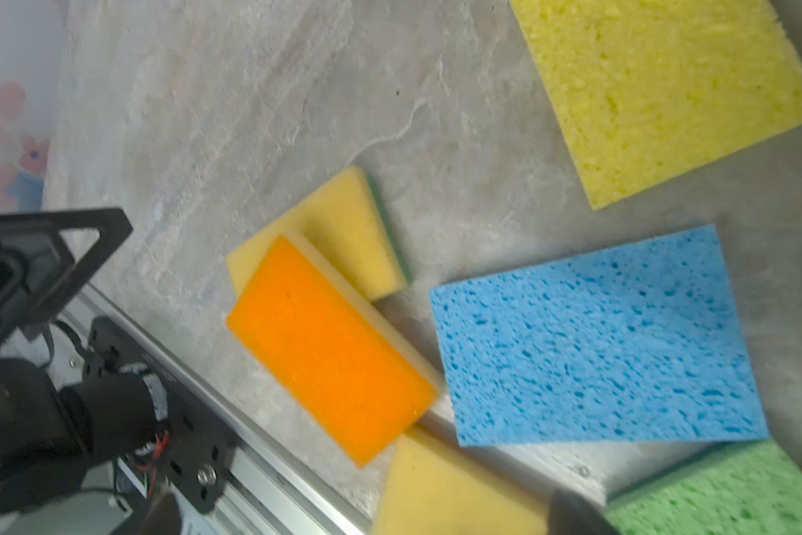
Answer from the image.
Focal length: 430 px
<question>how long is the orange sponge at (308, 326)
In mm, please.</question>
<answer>114 mm</answer>
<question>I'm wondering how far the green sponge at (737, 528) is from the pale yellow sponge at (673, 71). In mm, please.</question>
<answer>166 mm</answer>
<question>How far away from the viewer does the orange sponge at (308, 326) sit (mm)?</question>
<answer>236 mm</answer>
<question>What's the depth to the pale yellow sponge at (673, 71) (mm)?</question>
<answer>172 mm</answer>
